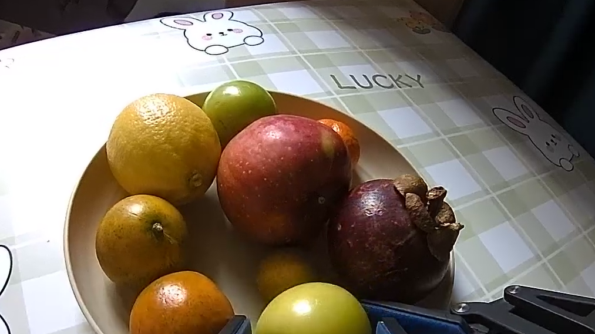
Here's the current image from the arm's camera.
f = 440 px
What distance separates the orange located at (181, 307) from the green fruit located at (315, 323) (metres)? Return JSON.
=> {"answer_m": 0.052}
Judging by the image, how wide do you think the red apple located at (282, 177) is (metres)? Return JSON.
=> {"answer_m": 0.057}
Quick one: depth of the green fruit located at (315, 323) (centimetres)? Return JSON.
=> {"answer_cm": 14.1}
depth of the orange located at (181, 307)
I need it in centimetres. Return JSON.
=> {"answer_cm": 15.6}
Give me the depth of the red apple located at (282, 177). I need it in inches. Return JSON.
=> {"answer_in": 7.3}
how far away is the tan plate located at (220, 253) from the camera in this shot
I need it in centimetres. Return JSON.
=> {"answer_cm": 21.7}
